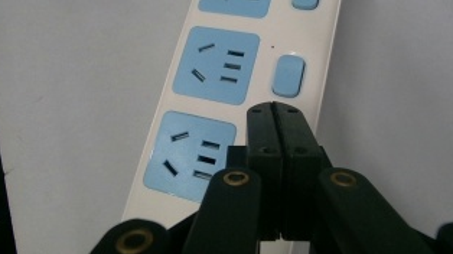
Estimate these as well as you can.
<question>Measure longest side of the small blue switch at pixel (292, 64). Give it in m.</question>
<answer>About 0.018 m.</answer>
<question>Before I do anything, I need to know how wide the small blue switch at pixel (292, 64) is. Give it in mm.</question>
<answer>About 11 mm.</answer>
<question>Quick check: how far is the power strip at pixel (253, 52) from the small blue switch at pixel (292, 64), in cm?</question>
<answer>About 1.8 cm.</answer>
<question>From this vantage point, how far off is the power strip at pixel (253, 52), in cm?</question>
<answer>About 13.9 cm.</answer>
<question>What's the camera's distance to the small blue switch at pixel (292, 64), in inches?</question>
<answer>About 5.3 in.</answer>
